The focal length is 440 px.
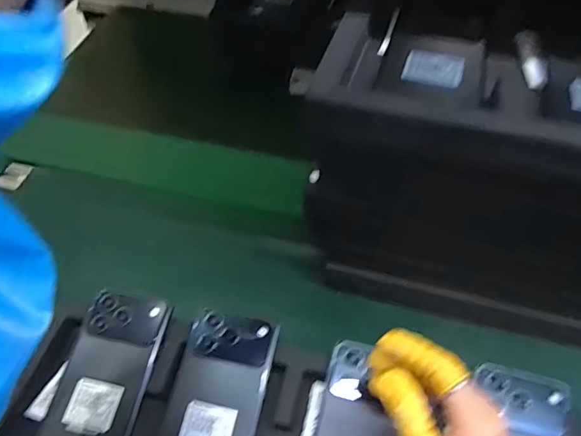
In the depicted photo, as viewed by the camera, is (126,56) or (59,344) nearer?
(59,344)

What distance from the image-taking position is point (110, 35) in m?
0.780

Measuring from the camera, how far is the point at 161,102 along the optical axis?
827 millimetres

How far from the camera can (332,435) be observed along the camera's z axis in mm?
339

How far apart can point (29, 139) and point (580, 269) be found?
637 mm

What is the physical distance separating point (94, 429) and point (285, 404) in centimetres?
16.0

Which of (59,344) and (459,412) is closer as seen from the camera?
(459,412)

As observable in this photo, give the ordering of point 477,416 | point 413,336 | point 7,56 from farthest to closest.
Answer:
point 413,336
point 477,416
point 7,56

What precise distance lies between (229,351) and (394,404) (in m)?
0.169

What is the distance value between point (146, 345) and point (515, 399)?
0.314 metres

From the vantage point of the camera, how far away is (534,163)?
29.9 cm

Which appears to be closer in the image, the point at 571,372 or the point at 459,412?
the point at 459,412

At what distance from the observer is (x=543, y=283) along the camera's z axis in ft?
1.240

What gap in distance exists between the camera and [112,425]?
1.151ft

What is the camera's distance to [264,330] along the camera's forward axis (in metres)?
0.382

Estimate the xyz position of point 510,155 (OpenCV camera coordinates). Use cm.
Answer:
(14.8, -4.0, 30.4)

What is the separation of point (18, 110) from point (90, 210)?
1.812 feet

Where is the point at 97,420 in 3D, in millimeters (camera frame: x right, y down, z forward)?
(-161, 171, 352)

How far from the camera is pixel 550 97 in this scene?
12.65 inches

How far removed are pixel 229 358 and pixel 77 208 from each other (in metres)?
0.396

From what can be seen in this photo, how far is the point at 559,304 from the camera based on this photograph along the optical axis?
0.390 metres

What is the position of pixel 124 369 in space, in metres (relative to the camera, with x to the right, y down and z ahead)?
(-0.145, 0.134, 0.374)

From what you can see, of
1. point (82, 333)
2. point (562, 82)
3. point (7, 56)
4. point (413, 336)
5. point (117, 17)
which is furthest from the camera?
point (117, 17)
